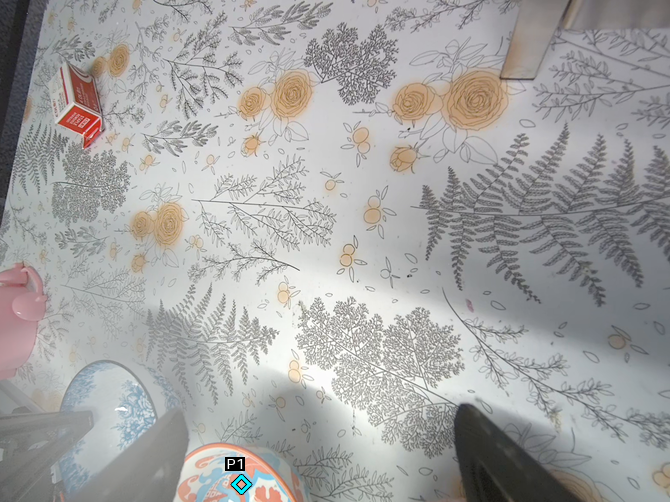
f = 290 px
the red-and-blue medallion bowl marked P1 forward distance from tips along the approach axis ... 7 centimetres
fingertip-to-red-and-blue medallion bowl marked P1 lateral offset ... left by 6 centimetres
